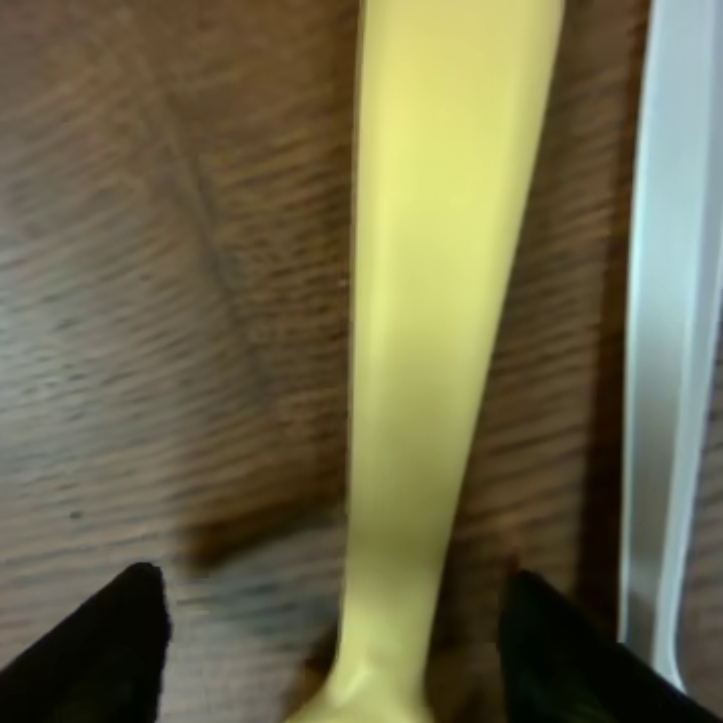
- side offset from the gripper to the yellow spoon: 0.6 inches right.
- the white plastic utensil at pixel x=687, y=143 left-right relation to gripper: Right.
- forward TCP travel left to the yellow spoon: 0.5 inches.
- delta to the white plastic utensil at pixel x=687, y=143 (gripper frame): 1.8 inches right, 2.4 inches up, 0.6 inches forward.
